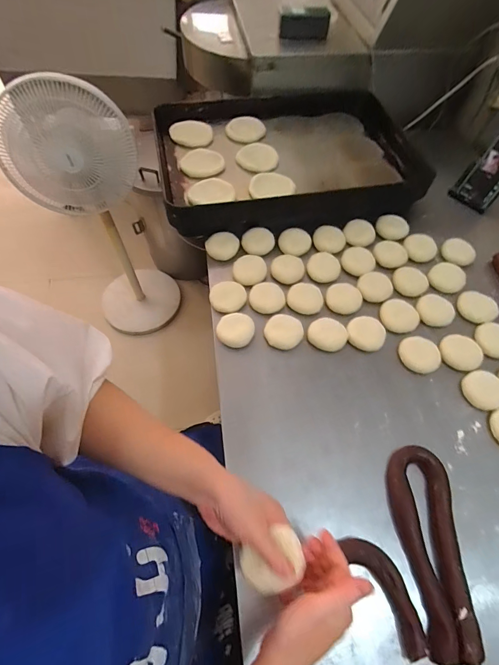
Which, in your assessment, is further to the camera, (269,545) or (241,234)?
(241,234)

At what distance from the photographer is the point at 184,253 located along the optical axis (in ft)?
5.299

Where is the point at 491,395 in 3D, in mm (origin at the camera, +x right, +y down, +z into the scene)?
(405, 105, 573)

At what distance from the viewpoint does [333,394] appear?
1.907ft

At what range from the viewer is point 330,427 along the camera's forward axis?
1.819 ft

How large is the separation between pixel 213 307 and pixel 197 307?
2.949 feet

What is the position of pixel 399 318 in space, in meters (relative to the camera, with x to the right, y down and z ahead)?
(0.287, -0.027, 0.655)

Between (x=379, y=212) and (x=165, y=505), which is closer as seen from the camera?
(x=165, y=505)

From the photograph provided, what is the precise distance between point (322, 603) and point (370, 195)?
2.378 feet

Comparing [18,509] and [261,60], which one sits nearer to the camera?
[18,509]

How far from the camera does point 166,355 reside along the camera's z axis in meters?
1.456

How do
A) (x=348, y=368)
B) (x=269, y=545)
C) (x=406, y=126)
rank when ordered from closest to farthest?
(x=269, y=545), (x=348, y=368), (x=406, y=126)

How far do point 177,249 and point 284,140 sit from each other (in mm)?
790

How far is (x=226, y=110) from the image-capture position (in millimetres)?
905

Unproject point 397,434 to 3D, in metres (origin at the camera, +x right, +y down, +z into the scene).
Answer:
(0.235, 0.162, 0.542)

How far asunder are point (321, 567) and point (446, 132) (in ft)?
3.969

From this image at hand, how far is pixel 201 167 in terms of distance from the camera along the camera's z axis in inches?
30.92

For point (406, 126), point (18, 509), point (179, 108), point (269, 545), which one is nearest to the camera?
point (18, 509)

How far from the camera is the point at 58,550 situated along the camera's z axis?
20.2 centimetres

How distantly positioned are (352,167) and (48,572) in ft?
3.101

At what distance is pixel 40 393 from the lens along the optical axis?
24.5cm

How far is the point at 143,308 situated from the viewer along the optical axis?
1580 millimetres

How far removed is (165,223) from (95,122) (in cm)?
48.3
